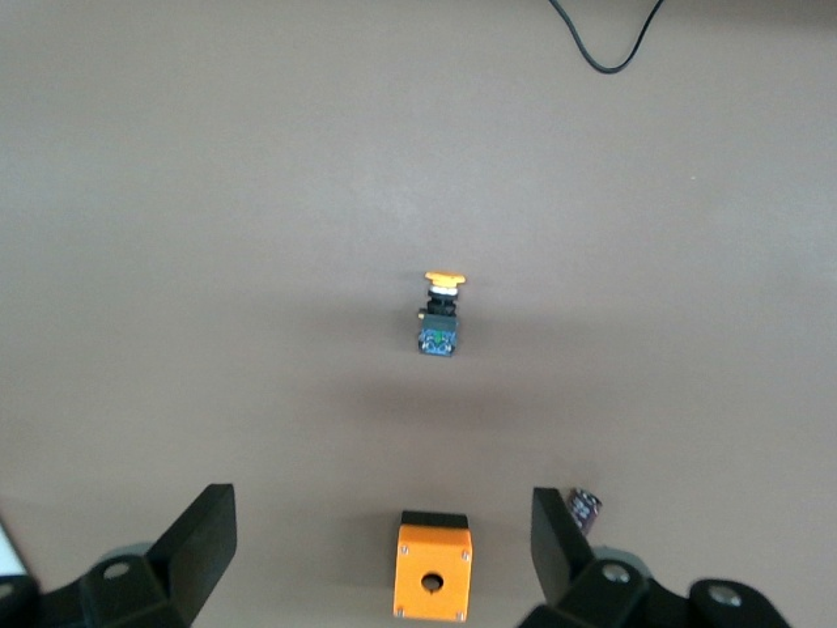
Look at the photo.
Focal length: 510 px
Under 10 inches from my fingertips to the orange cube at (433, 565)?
no
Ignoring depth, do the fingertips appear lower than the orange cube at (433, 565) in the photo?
no
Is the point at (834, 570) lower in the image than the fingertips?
yes
